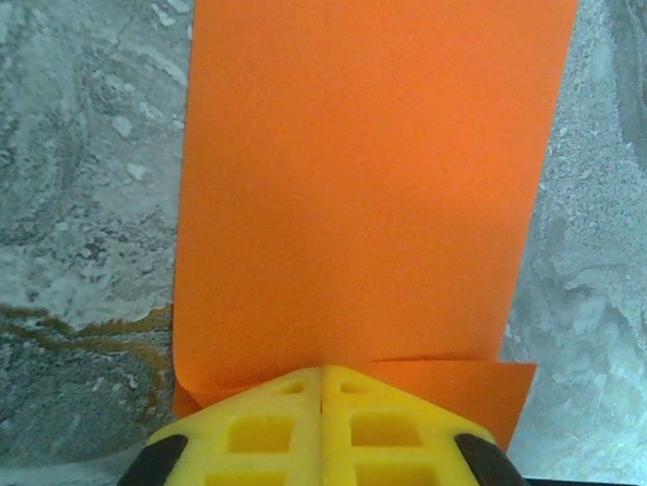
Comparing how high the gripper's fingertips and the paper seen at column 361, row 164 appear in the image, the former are lower.
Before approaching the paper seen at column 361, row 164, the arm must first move 0.9 cm to the right and 4.6 cm up.
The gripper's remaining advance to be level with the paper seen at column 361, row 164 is 1.5 cm.
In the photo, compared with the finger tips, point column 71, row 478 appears lower.
